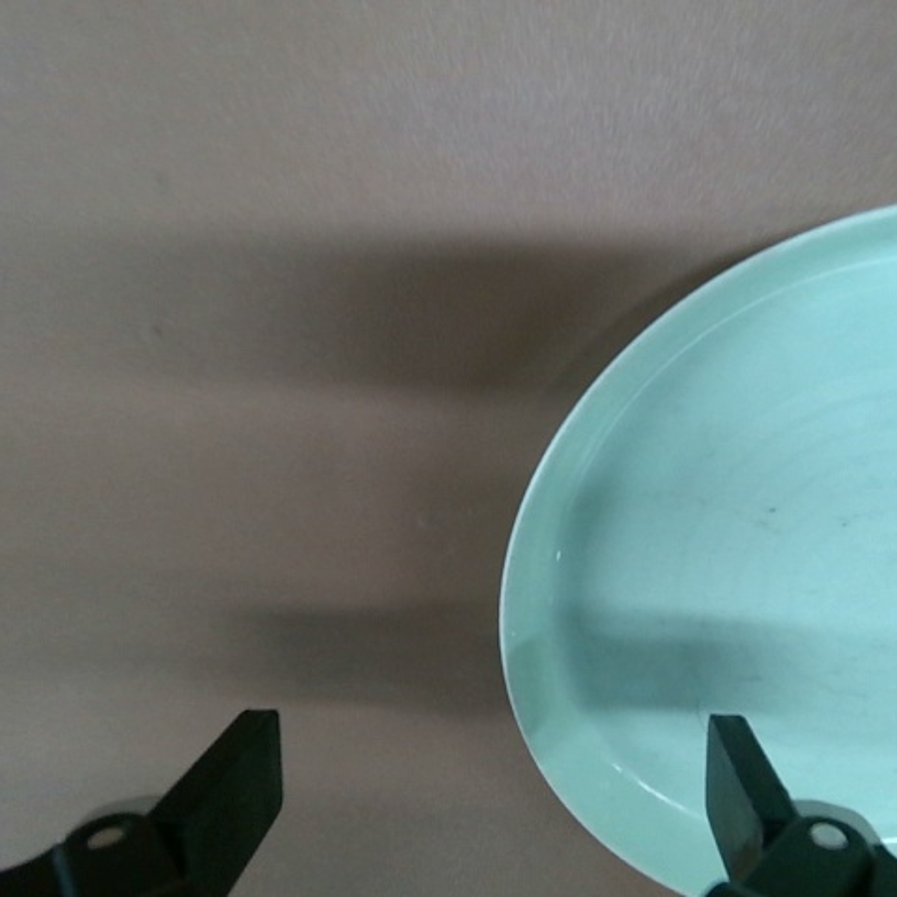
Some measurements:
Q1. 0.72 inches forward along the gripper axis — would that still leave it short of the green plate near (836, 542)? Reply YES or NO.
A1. NO.

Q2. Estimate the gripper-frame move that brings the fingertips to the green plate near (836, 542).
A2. Right: 7.9 centimetres; up: 4.2 centimetres; forward: 0.8 centimetres.

